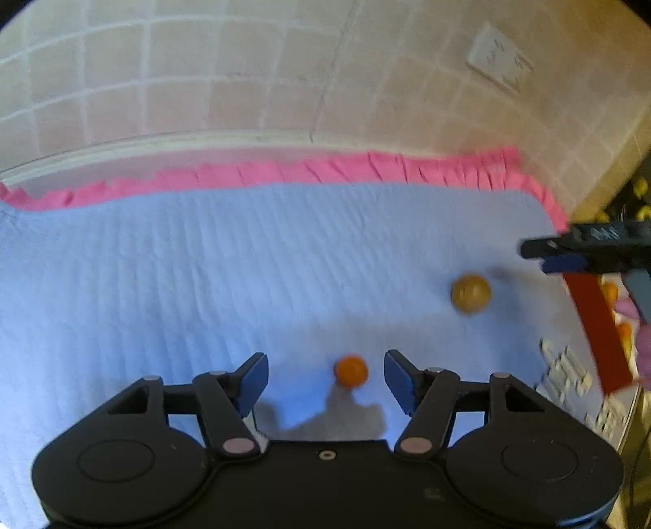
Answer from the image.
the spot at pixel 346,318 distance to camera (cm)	25.0
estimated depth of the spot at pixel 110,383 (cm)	15.7
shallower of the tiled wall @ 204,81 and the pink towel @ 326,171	tiled wall
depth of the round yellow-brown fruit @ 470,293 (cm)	28.2
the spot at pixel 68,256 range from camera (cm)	18.1
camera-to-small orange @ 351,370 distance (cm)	21.3
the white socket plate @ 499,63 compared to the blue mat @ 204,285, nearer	blue mat
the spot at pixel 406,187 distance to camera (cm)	40.3
